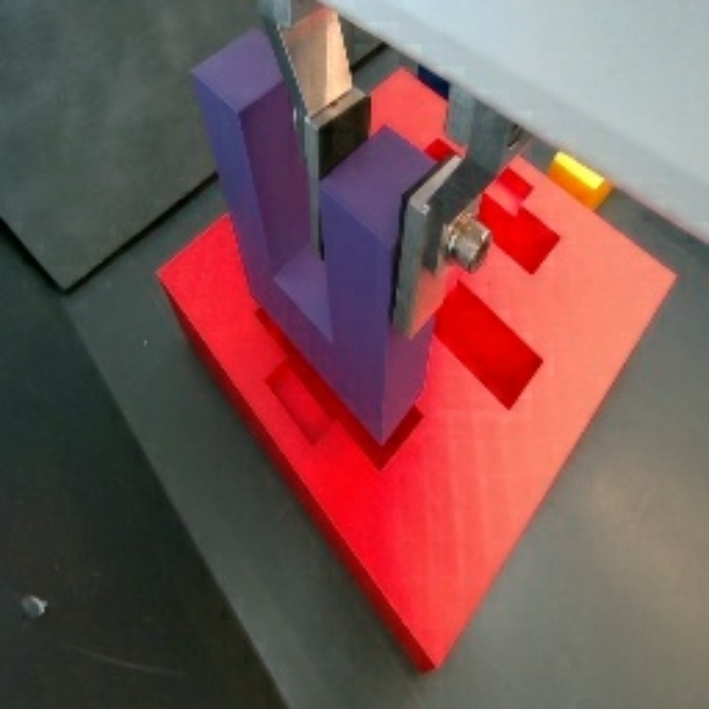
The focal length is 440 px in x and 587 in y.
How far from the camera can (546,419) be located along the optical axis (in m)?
0.228

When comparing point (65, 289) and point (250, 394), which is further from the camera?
point (65, 289)

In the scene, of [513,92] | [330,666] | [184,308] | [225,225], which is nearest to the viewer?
[513,92]

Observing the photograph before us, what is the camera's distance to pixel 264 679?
225 millimetres

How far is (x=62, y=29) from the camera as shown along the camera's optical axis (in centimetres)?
31.4

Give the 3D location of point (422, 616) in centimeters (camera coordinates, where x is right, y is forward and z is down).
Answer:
(3.4, 19.3, 8.7)

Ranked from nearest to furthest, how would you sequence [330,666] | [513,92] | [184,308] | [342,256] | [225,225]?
[513,92] → [342,256] → [330,666] → [184,308] → [225,225]

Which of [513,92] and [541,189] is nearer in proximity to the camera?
[513,92]

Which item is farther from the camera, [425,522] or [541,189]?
[541,189]

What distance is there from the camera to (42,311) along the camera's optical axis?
0.293 m

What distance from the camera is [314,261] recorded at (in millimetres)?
205

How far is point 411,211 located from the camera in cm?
11.0

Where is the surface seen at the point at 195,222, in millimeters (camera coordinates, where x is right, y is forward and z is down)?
(-127, 363, -85)

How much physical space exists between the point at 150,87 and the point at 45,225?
0.115m

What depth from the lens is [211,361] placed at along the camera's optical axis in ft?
0.873

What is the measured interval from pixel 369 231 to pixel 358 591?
0.583 feet

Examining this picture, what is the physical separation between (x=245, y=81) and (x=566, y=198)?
0.754ft

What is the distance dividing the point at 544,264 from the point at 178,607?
25.2cm

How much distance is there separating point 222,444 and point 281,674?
0.360 feet

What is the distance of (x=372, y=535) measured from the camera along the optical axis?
20.7 centimetres

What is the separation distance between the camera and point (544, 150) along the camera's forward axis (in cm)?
38.9

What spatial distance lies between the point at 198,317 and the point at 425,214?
187 millimetres

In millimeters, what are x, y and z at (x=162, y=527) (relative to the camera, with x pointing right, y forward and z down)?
(-103, 241, 71)
